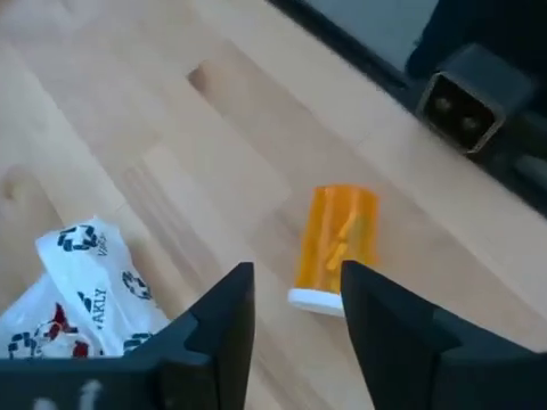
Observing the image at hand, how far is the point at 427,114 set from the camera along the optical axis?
205 millimetres

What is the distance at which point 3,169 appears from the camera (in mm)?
259

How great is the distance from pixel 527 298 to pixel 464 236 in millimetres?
40

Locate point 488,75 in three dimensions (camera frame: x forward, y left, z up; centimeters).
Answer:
(17.6, -10.1, 6.1)

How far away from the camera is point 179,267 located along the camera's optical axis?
0.716 feet

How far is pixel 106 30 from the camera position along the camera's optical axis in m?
0.276

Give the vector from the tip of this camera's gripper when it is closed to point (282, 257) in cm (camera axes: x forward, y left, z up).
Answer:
(9.9, 0.2, -1.0)

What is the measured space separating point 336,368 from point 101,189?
18.2cm

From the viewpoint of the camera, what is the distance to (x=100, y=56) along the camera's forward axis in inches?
10.65

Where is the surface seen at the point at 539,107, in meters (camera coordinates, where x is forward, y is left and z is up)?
(0.202, -0.142, 0.052)

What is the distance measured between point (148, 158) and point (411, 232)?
168 millimetres

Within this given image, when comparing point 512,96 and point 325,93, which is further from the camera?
point 325,93

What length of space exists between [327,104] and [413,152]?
0.058m

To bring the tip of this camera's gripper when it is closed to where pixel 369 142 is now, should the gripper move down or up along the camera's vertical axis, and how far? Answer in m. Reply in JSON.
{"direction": "up", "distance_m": 0.056}

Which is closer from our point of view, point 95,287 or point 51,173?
point 95,287

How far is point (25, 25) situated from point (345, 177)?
11.36 inches

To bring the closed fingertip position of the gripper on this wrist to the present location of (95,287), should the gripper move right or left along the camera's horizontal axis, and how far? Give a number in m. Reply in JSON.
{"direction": "left", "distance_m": 0.095}

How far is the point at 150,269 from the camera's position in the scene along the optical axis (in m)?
0.221

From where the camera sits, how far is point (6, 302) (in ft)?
0.761

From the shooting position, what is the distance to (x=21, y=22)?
0.969ft

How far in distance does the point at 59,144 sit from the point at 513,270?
0.956ft

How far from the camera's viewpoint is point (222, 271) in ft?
0.699

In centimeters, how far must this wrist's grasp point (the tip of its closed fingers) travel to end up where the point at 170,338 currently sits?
5.3

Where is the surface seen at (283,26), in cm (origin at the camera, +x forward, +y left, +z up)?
(24.7, -0.6, 11.9)

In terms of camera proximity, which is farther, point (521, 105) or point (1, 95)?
point (1, 95)
